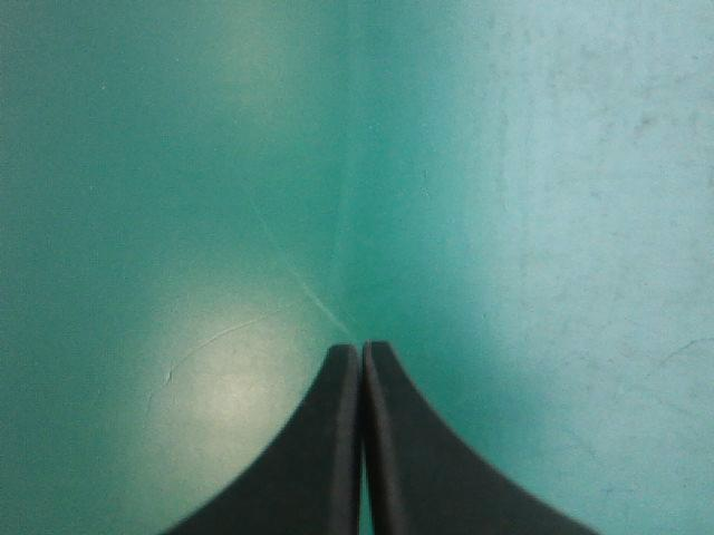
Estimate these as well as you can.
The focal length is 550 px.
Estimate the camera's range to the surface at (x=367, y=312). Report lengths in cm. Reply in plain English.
The z-distance from the camera to the surface at (x=367, y=312) is 24.1 cm.

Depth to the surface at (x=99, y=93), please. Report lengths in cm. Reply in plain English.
The depth at the surface at (x=99, y=93) is 27.9 cm.

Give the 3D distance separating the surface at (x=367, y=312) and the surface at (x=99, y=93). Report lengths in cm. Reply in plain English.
The direct distance between the surface at (x=367, y=312) and the surface at (x=99, y=93) works out to 17.4 cm.

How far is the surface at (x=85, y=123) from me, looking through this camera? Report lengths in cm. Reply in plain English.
The depth of the surface at (x=85, y=123) is 27.8 cm.

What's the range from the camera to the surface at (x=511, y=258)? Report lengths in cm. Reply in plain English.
From the viewpoint of this photo, the surface at (x=511, y=258) is 23.4 cm away.

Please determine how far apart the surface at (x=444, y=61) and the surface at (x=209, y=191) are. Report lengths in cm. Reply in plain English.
Taking depth into account, the surface at (x=444, y=61) and the surface at (x=209, y=191) are 12.4 cm apart.

